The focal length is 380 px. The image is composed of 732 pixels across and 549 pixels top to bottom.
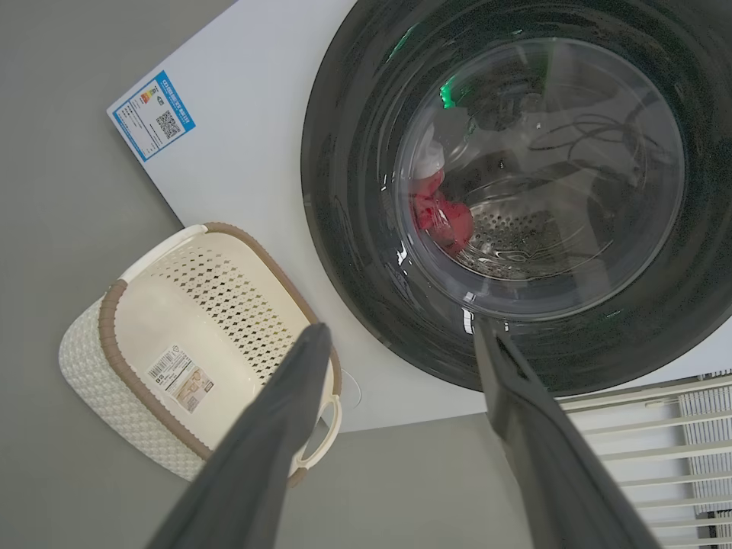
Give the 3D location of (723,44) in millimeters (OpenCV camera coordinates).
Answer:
(269, -175, 240)

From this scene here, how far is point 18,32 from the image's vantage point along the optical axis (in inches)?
17.48

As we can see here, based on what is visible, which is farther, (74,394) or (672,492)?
(672,492)

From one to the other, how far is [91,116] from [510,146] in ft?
1.706

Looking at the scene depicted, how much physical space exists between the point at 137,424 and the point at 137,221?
269 millimetres

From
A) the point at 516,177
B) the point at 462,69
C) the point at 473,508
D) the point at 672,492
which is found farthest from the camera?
the point at 672,492

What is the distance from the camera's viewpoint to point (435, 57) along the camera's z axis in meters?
0.333

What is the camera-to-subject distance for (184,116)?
0.454 metres

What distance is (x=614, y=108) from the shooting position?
0.335m

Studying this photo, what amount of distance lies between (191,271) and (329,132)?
27.0 centimetres

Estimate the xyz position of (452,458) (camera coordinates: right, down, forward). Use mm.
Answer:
(249, 535, 1080)

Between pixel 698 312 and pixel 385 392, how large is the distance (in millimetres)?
409

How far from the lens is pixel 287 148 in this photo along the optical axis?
16.93 inches

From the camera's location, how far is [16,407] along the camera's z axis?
36.2cm

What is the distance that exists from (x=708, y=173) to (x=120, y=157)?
0.665 meters

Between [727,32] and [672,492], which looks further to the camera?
[672,492]

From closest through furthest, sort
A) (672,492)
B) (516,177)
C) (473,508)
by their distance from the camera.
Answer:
(516,177) → (473,508) → (672,492)

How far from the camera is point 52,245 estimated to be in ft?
1.396

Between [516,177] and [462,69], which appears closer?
[462,69]

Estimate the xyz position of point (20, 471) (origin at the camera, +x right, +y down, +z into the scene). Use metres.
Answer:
(-0.299, 0.171, 0.350)

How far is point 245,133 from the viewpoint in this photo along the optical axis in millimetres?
439

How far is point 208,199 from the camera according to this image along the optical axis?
1.646 feet

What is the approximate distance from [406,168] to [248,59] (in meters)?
0.199
